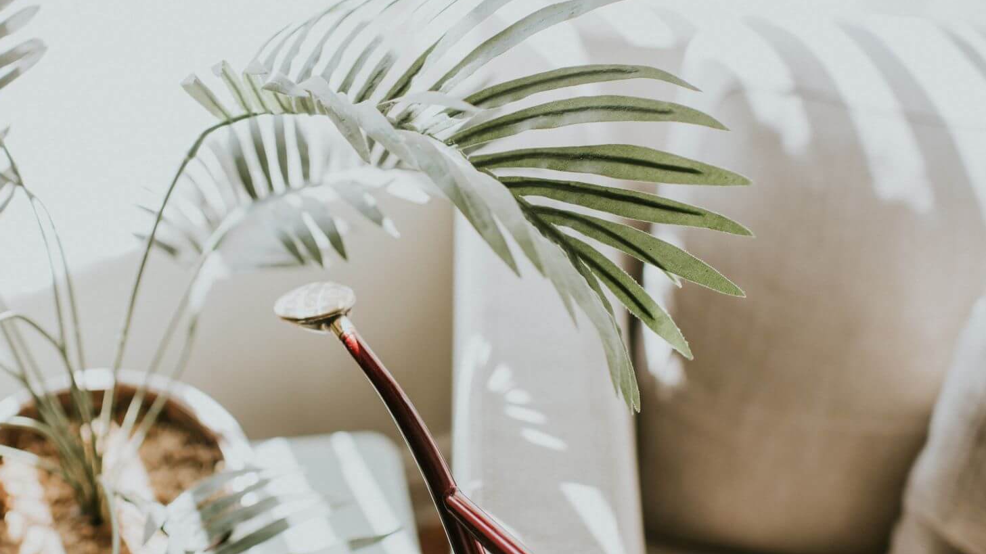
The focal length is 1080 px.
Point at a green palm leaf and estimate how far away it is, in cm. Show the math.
Location: (490, 128)
Edge pixels: (290, 28), (736, 287)
Size in the image = √((736 − 290)² + (287 − 28)²) = 516 px
Physical size ≈ 29.5 cm
Depth = focal length × physical size ÷ size in the image = 1080 × 29.5 ÷ 516 = 61.7 cm
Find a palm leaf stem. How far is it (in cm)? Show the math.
Location: (147, 255)
Edge pixels: (99, 427), (222, 120)
Size in the image = √((222 − 99)² + (427 − 120)²) = 331 px
Physical size ≈ 27.3 cm
Depth = focal length × physical size ÷ size in the image = 1080 × 27.3 ÷ 331 = 89.1 cm
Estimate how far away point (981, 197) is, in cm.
90.1
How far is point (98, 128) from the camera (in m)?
1.098
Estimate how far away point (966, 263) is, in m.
0.901
